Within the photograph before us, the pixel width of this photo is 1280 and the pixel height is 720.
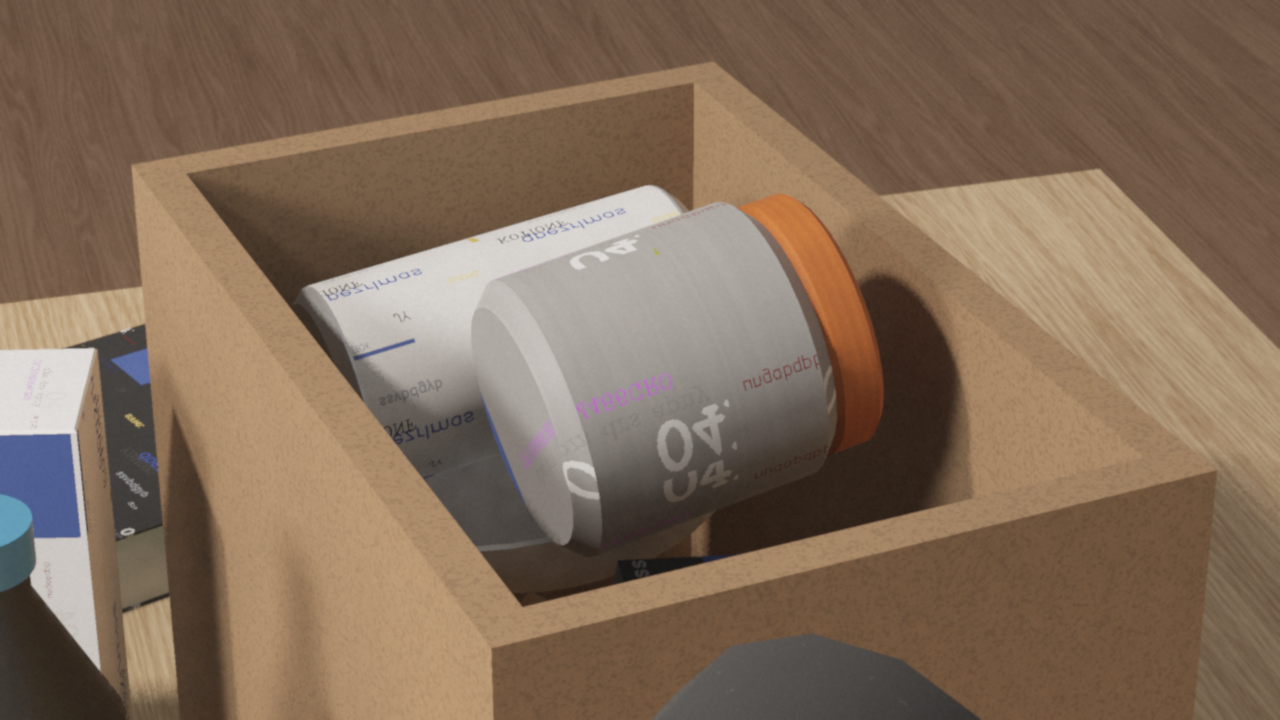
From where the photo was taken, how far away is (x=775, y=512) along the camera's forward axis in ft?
3.378

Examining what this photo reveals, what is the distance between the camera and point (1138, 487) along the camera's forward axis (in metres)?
0.788

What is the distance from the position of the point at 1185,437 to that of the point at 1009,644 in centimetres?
48.6

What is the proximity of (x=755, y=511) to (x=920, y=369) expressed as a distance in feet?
0.491

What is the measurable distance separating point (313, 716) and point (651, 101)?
0.808 feet

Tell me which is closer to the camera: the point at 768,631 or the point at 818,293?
the point at 768,631

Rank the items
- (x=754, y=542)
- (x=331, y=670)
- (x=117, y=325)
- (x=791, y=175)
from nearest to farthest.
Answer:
(x=331, y=670) < (x=791, y=175) < (x=754, y=542) < (x=117, y=325)

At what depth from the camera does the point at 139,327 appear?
1.278m

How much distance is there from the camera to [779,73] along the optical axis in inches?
127.29

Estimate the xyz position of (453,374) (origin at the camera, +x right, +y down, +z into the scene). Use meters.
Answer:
(-0.055, 0.004, 0.915)

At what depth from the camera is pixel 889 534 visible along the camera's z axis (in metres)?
0.768

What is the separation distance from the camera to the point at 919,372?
91.1cm

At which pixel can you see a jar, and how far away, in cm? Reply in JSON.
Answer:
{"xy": [676, 370], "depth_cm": 84.2}

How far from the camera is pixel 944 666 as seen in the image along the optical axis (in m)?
0.785

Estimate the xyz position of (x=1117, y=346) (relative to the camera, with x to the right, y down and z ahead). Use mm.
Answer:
(204, -6, 1329)

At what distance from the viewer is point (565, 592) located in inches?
42.93

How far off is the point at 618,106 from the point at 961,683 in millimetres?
291
